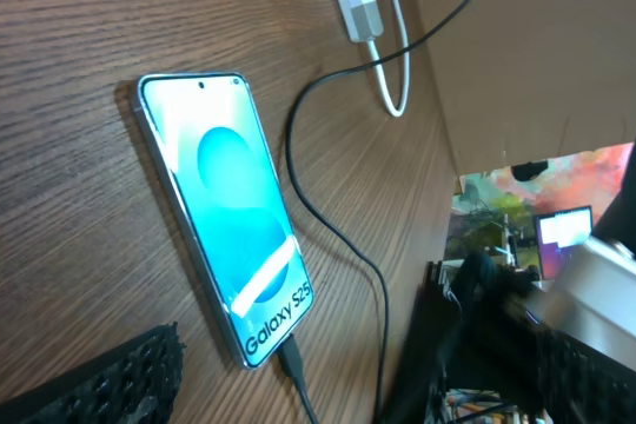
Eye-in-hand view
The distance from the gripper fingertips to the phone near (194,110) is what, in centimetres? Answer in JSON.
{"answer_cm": 13.9}

